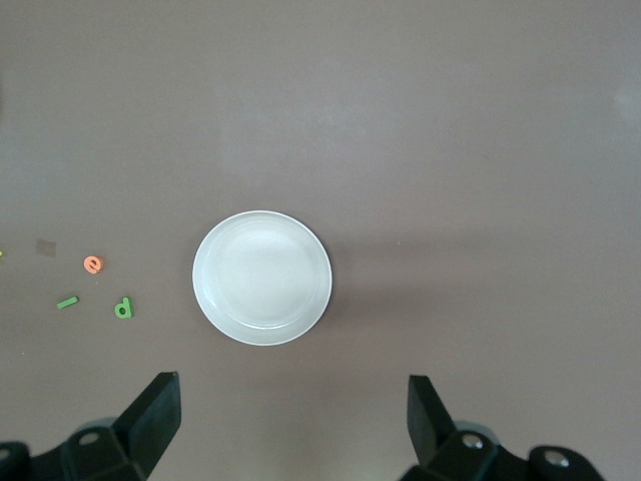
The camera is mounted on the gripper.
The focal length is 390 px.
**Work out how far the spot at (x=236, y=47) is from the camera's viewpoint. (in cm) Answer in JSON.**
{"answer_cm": 52.4}

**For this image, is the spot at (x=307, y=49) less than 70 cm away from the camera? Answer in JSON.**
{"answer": true}

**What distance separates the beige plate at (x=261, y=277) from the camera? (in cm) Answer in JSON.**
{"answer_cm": 57.1}

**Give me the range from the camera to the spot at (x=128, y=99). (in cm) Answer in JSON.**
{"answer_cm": 54.0}

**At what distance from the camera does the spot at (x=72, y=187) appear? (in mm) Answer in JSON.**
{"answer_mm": 564}

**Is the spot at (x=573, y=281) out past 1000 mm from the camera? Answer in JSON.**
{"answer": false}

